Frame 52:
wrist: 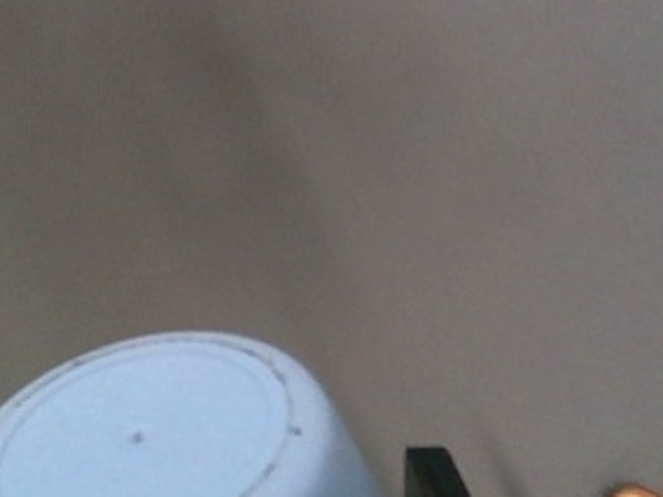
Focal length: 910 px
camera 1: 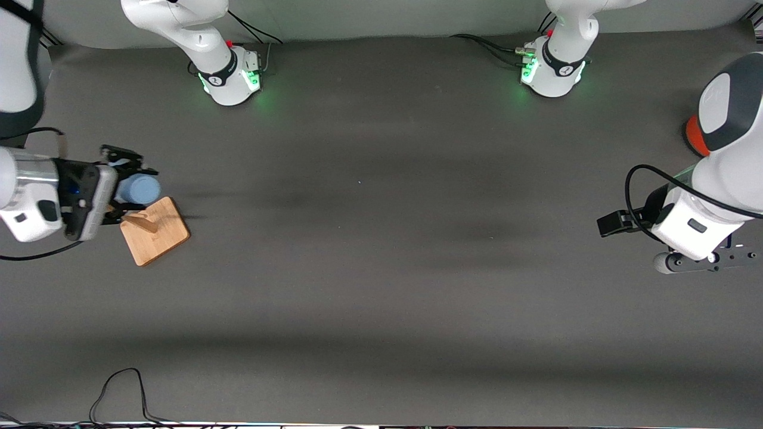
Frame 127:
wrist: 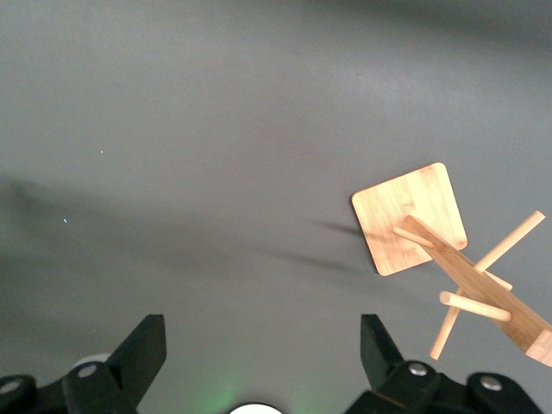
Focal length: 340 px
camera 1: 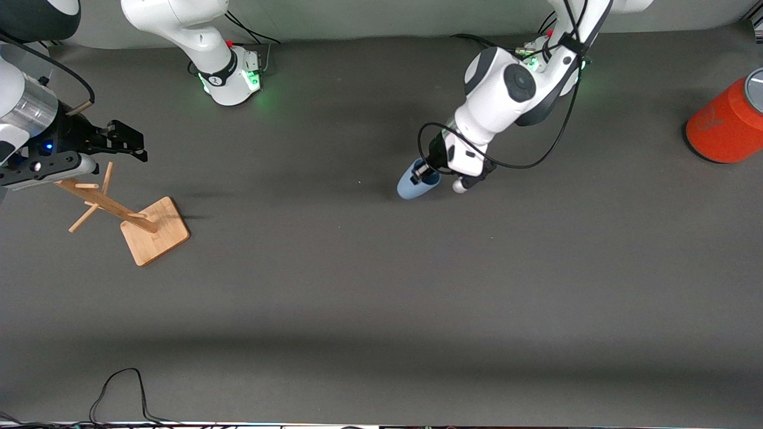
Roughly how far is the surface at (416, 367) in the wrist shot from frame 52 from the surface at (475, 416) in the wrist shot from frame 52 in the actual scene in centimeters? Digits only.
4.2
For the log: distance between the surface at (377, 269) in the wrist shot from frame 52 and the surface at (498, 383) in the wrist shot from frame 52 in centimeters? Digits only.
9.4
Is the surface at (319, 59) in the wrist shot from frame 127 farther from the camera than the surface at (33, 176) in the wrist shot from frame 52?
No
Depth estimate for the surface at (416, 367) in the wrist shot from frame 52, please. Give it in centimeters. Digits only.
54.4
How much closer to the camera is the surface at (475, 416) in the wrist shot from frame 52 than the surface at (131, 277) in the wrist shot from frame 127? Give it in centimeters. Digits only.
8.8
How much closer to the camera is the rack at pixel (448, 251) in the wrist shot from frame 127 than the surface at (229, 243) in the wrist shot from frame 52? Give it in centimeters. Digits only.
17.8
